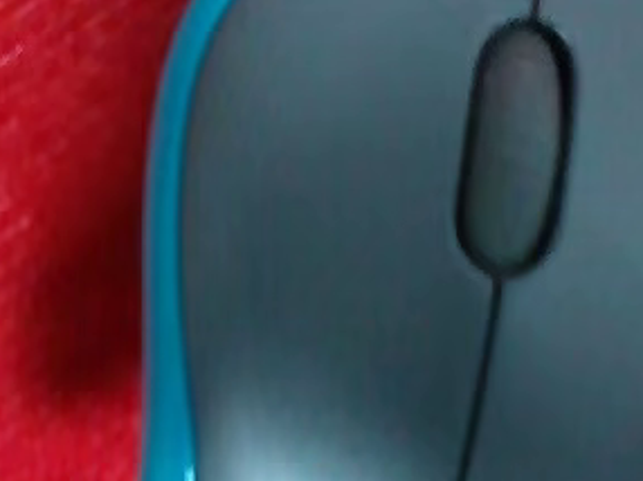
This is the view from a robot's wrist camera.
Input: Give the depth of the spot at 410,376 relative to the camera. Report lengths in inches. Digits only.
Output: 4.5
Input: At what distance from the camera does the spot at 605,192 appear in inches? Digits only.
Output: 4.5
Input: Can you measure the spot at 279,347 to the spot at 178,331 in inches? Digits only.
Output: 0.4
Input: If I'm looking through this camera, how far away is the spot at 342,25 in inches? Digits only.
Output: 4.5
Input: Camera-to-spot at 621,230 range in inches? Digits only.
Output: 4.6
